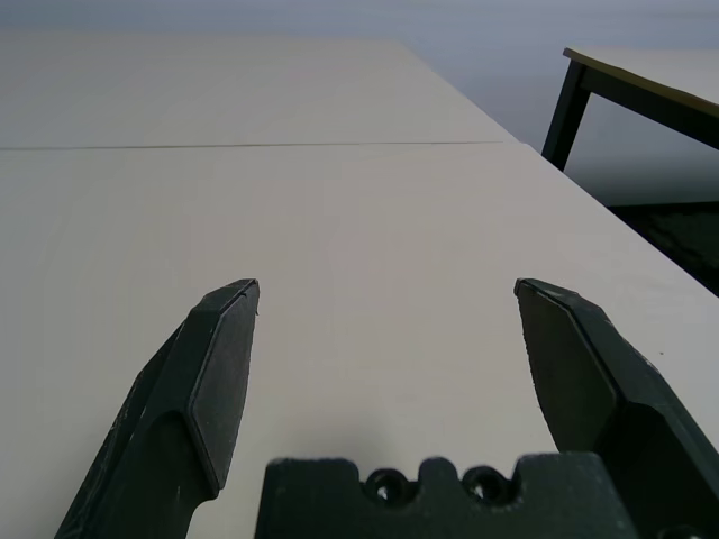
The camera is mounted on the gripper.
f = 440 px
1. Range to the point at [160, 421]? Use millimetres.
Maybe 75 mm.
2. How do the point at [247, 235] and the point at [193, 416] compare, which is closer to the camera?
The point at [193, 416] is nearer the lens.
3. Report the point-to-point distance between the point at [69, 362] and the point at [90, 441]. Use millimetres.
Approximately 52 mm.
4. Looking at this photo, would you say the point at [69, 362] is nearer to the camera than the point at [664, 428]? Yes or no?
No.
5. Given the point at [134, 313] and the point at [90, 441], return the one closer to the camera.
That would be the point at [90, 441].
